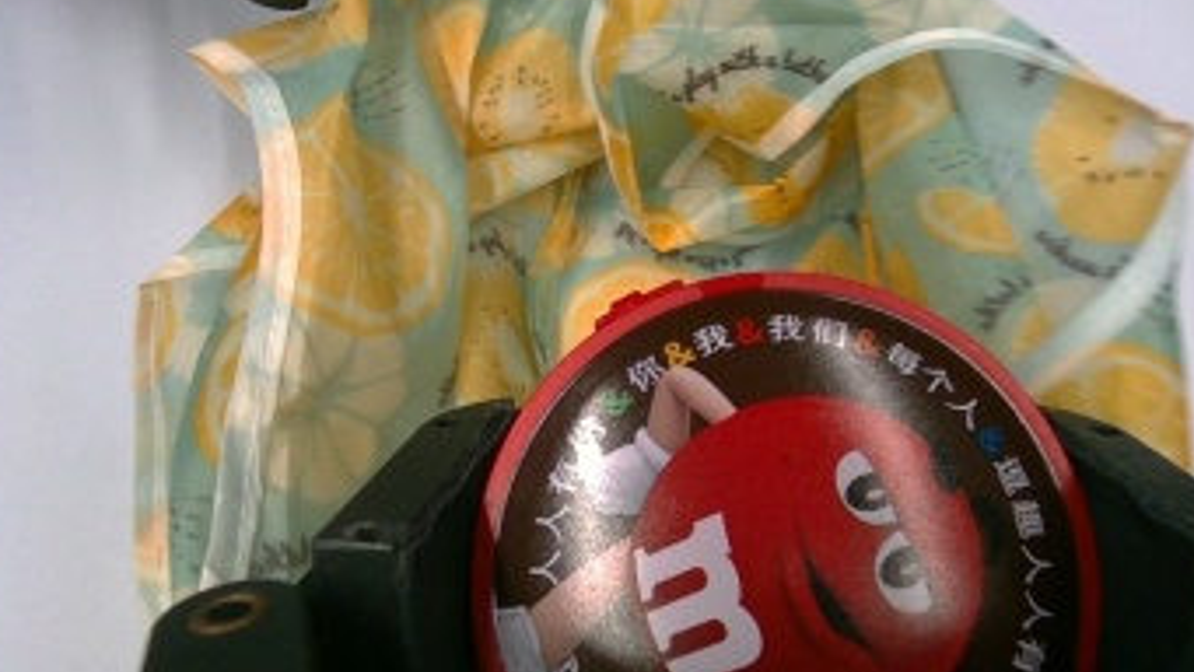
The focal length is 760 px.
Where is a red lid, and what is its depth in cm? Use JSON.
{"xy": [786, 561], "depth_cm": 7.5}
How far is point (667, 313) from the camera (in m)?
0.08
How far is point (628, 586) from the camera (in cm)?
7.5
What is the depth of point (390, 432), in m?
0.18
